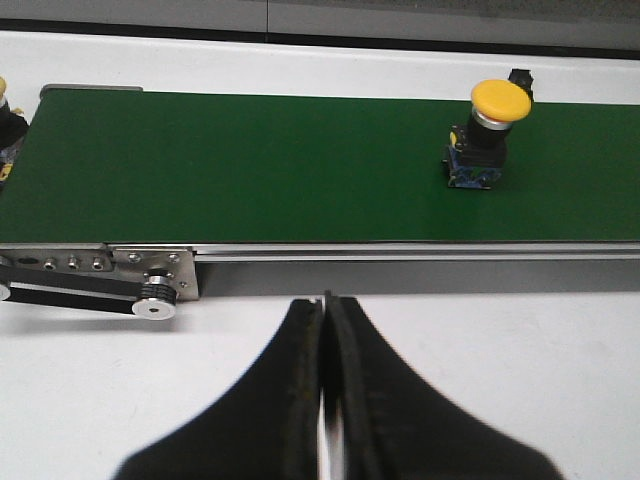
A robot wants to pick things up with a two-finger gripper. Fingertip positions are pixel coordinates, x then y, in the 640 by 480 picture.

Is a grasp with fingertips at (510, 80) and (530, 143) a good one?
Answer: No

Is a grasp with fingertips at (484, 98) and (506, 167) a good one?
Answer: Yes

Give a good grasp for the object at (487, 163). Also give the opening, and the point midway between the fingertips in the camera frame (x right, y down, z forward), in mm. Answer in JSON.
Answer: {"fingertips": [[447, 131], [527, 135]], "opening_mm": 56, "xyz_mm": [116, -58, 341]}

